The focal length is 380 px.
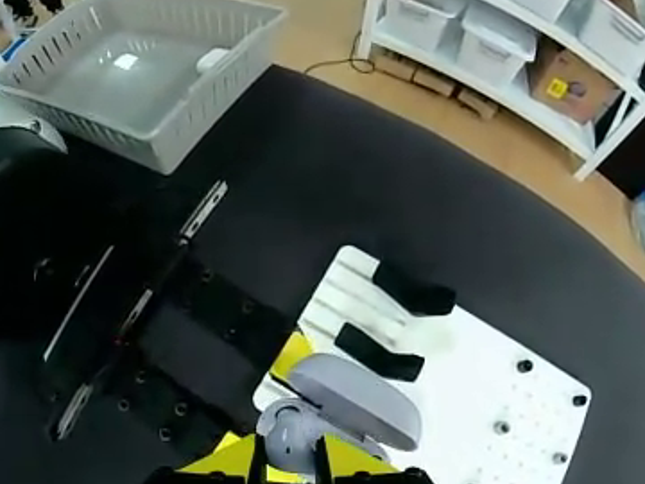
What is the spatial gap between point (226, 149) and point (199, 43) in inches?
8.24

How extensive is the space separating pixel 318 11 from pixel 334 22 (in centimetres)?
14.2

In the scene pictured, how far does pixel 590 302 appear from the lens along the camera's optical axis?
13.46 inches

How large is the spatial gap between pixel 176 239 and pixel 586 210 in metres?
1.762

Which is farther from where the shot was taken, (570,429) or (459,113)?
(459,113)

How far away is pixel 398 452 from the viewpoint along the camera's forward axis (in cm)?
25.7

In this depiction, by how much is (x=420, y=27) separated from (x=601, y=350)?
1.475 m

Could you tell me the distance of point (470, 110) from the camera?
155.6cm

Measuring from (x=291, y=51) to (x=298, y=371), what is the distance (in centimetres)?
179.0

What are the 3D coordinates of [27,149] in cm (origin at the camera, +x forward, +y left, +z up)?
(8.3, 8.3, 3.1)

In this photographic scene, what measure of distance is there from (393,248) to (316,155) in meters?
0.125

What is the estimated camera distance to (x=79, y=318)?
0.407 ft

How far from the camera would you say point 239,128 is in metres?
0.394

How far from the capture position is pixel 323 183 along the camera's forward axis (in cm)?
36.9

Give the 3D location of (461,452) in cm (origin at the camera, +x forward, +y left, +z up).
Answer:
(26.1, -11.7, -16.8)

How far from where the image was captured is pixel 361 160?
38.7 centimetres

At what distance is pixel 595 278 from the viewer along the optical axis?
356 millimetres

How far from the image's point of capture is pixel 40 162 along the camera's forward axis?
85mm

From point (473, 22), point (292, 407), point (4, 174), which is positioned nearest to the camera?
point (4, 174)

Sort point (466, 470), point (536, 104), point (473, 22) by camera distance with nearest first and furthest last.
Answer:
1. point (466, 470)
2. point (473, 22)
3. point (536, 104)

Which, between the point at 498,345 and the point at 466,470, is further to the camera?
the point at 498,345

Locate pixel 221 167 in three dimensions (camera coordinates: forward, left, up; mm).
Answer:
(369, 100, 77)
